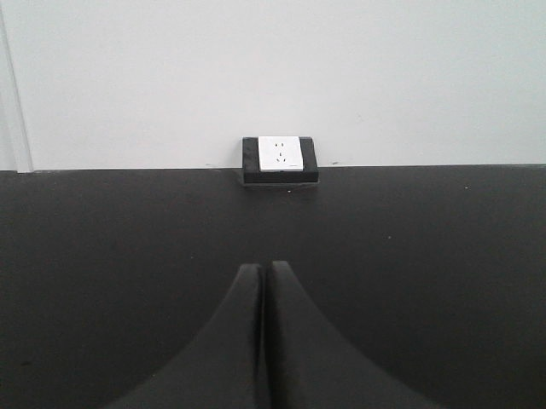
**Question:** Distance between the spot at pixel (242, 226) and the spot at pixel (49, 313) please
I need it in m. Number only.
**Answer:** 0.291

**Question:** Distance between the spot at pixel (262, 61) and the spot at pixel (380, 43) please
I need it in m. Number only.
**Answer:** 0.233

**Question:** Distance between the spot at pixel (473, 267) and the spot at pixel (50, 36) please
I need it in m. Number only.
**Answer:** 0.789

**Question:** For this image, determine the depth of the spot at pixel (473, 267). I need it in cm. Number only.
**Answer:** 56.8

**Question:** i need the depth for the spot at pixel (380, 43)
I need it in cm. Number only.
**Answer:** 82.1

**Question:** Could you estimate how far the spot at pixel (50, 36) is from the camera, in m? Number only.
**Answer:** 0.763

